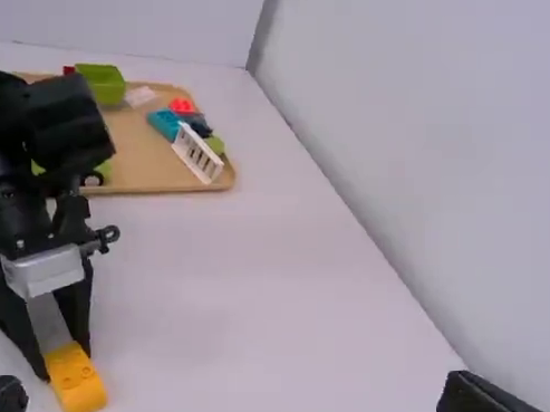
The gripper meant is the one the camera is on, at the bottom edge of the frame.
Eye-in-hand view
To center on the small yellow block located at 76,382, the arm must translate left.
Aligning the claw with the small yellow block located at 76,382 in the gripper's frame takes 12.2cm to the left and 17.5cm down.
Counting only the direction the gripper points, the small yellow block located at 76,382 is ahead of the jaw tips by 18.3cm.
